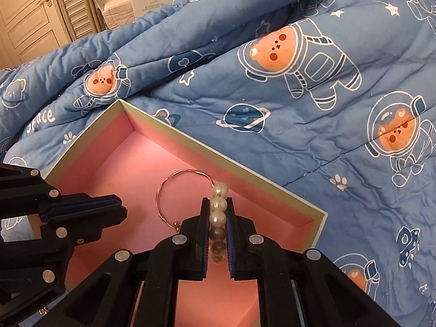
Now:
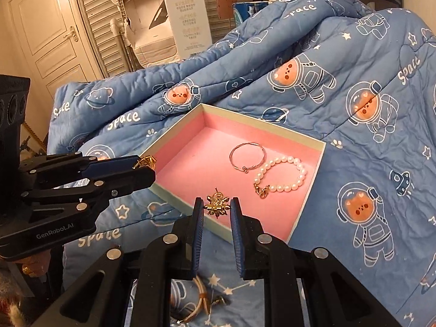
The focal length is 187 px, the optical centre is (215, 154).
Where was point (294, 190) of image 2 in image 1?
hidden
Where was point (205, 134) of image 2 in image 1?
[130, 146]
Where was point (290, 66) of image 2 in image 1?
[282, 37]
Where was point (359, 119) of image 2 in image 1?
[382, 149]
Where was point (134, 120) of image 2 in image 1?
[49, 120]
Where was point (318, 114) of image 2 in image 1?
[318, 128]
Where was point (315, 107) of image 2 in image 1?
[315, 116]
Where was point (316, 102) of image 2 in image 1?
[320, 108]
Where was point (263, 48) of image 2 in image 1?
[235, 4]
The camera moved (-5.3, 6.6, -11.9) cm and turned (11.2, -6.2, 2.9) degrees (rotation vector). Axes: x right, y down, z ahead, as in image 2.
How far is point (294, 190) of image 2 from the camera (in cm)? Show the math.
Match in image 1: hidden, so can't triangulate
Estimated depth ≈ 21.9 cm
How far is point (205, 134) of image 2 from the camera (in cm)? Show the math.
Match in image 1: (130, 146)
Lens distortion: too large to triangulate
Estimated depth ≈ 31.1 cm
